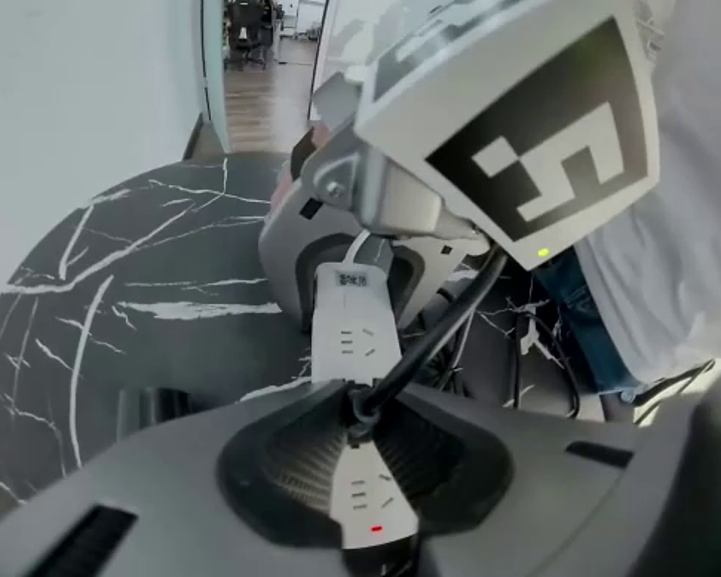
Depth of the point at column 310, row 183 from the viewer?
About 9.0 centimetres.

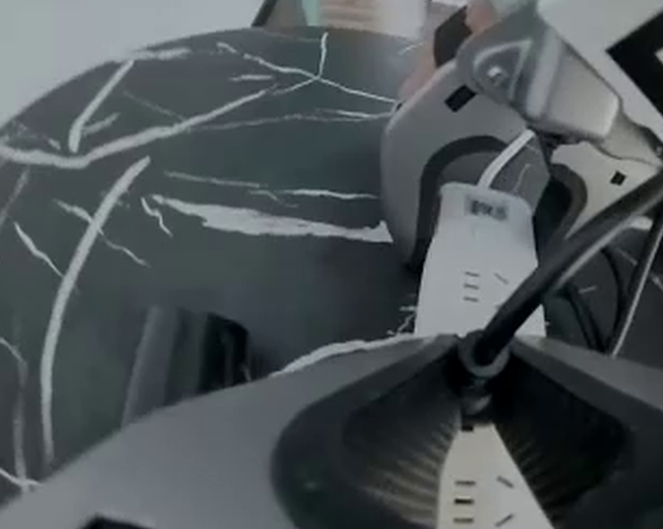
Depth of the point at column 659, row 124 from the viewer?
About 5.5 centimetres.

